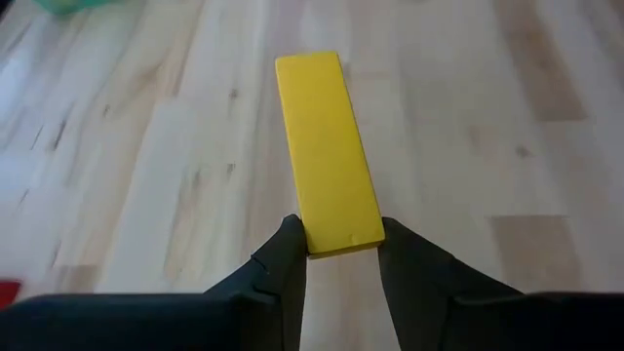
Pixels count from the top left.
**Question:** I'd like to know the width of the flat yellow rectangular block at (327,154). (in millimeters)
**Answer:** Looks like 25 millimeters.

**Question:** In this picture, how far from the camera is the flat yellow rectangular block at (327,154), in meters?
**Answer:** Somewhere near 0.106 meters.

